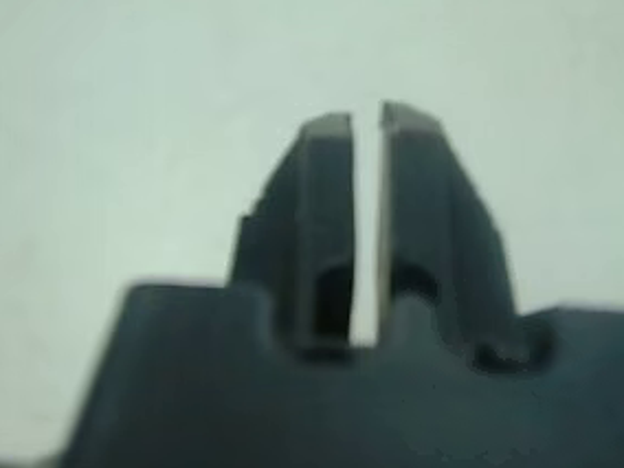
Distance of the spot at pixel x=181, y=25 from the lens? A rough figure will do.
Measured from the camera, the spot at pixel x=181, y=25 is 22cm away.
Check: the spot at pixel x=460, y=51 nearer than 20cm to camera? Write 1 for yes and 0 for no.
0
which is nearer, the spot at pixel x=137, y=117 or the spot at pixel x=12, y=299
Looking at the spot at pixel x=137, y=117 and the spot at pixel x=12, y=299, the camera sits closer to the spot at pixel x=12, y=299.
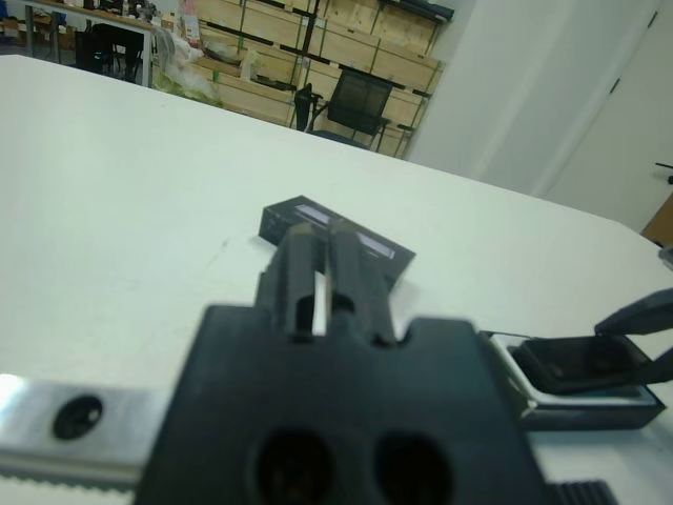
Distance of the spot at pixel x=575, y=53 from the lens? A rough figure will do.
Measured from the camera, the spot at pixel x=575, y=53 is 208cm away.
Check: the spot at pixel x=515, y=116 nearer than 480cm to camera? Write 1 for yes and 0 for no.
1
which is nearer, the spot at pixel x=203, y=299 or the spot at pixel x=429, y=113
Looking at the spot at pixel x=203, y=299 and the spot at pixel x=429, y=113, the camera sits closer to the spot at pixel x=203, y=299.
